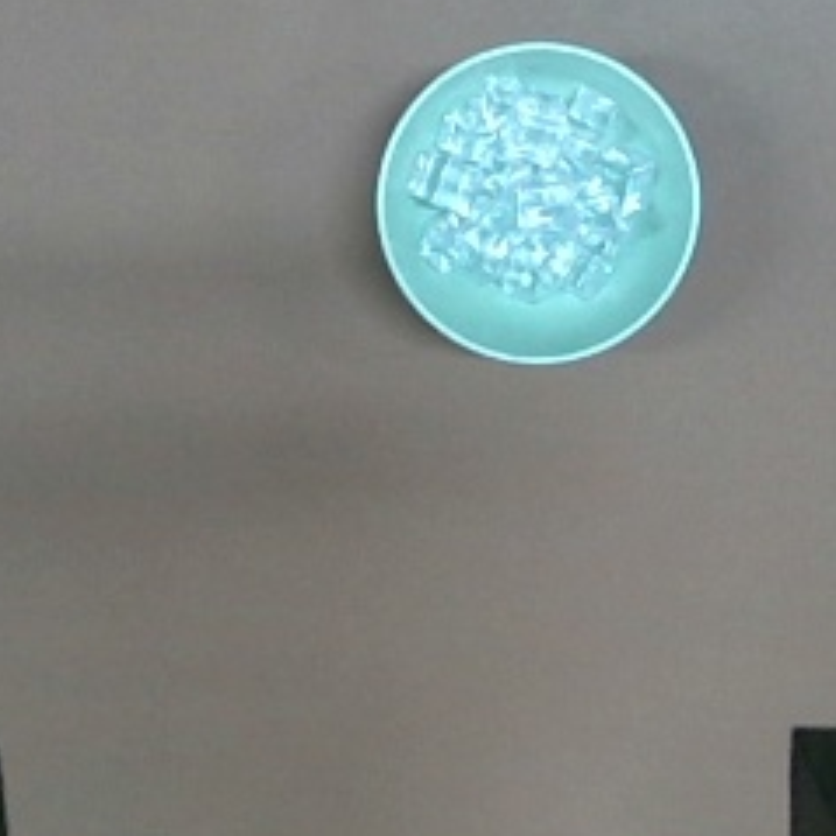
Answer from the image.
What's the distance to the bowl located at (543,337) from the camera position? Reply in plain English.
The camera sees the bowl located at (543,337) at a depth of 591mm.
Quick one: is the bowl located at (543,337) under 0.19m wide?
yes
